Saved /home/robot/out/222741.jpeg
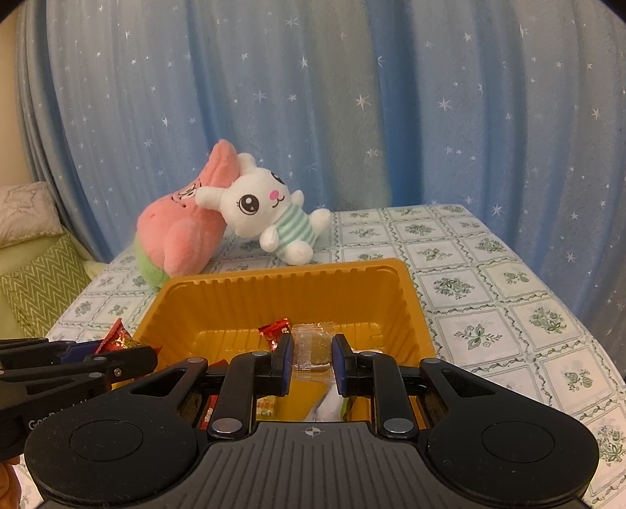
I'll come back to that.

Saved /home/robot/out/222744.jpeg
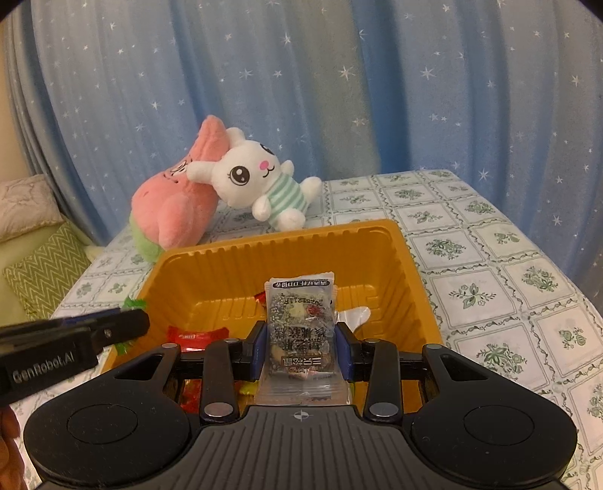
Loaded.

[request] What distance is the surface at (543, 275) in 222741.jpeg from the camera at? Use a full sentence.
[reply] The depth of the surface at (543, 275) in 222741.jpeg is 62.3 centimetres.
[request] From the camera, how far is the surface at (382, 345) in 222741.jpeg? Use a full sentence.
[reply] In camera coordinates, the surface at (382, 345) in 222741.jpeg has a depth of 28.5 centimetres.
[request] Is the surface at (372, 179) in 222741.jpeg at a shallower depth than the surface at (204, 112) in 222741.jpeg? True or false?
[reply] true
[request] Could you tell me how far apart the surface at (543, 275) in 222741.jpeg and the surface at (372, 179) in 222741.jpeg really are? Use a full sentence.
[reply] A string stretched from the surface at (543, 275) in 222741.jpeg to the surface at (372, 179) in 222741.jpeg would measure 55.5 centimetres.
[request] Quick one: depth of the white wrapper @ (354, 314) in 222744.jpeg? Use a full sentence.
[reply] From the lens, the white wrapper @ (354, 314) in 222744.jpeg is about 24.4 centimetres away.
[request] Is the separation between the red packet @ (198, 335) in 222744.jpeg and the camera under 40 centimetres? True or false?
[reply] true
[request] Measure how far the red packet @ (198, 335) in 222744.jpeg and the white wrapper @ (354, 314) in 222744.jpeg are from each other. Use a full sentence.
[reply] The distance from the red packet @ (198, 335) in 222744.jpeg to the white wrapper @ (354, 314) in 222744.jpeg is 14.8 centimetres.
